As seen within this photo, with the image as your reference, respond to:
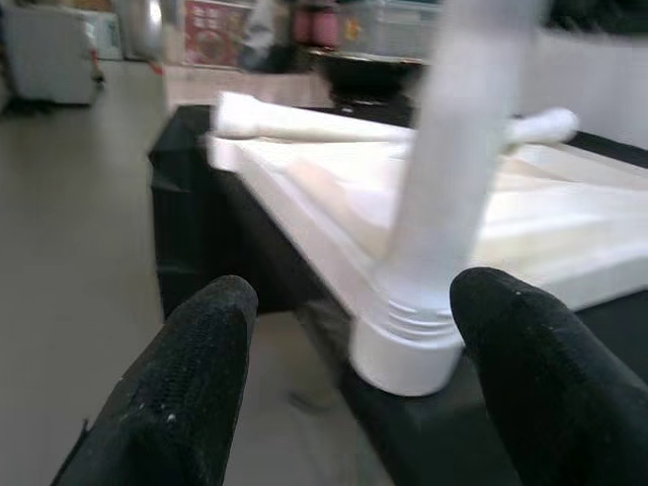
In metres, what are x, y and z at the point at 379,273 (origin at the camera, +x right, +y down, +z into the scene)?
(0.026, 0.016, 0.199)

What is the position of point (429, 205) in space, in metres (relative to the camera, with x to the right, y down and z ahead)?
(0.042, -0.015, 0.166)

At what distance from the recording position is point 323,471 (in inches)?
33.43

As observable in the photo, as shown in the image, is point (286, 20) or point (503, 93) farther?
point (286, 20)

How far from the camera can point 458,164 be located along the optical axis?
0.512 ft

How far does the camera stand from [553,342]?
66mm

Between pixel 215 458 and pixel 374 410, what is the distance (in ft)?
0.498

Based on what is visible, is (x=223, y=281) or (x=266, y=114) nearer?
(x=223, y=281)

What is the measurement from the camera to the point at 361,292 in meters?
0.214

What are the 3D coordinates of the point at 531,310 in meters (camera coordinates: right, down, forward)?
(0.037, 0.012, 0.074)

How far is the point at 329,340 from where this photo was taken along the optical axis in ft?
0.780

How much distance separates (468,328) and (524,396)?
1.00 inches

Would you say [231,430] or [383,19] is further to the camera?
[383,19]

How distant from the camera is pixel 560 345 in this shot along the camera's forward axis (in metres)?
0.065

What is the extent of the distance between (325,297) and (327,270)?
0.68 inches

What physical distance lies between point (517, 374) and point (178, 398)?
57mm

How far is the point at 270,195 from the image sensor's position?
35.1cm

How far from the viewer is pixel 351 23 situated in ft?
3.722

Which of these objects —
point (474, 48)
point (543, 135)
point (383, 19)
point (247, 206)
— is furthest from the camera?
point (383, 19)

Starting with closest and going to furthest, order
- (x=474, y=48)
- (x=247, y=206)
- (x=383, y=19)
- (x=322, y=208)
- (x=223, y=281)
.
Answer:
(x=223, y=281) → (x=474, y=48) → (x=322, y=208) → (x=247, y=206) → (x=383, y=19)

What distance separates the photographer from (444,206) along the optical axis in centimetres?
16.4

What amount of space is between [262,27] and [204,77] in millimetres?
230

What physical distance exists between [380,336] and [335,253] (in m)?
0.070
